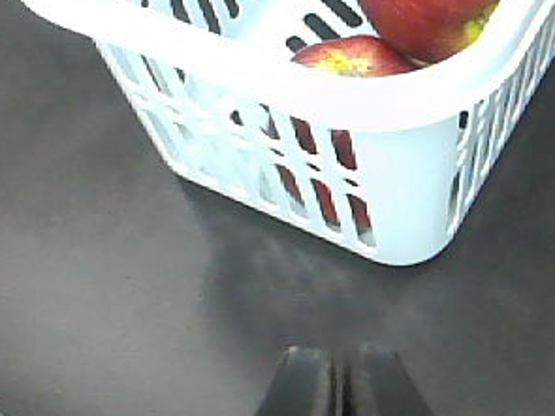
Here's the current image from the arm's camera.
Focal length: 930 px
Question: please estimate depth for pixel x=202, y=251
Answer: 424 mm.

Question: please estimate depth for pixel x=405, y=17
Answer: 336 mm.

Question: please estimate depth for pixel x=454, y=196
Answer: 366 mm.

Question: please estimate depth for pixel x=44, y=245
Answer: 435 mm.

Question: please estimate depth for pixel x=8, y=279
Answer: 428 mm.

